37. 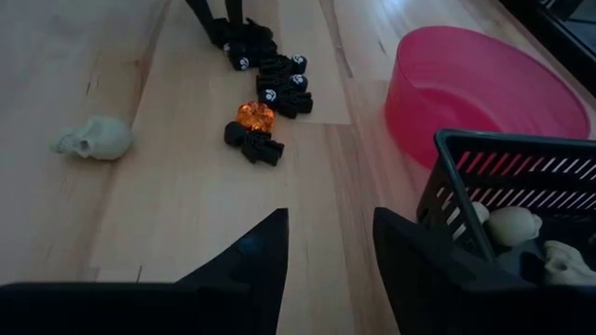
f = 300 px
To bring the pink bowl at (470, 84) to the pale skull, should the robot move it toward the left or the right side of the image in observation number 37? left
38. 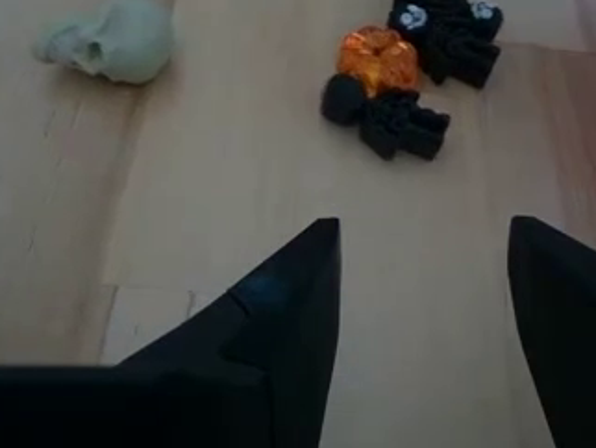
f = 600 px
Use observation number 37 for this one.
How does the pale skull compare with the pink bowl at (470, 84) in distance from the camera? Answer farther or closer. closer
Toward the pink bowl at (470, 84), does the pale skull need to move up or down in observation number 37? up
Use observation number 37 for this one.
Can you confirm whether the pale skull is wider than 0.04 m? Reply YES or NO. NO
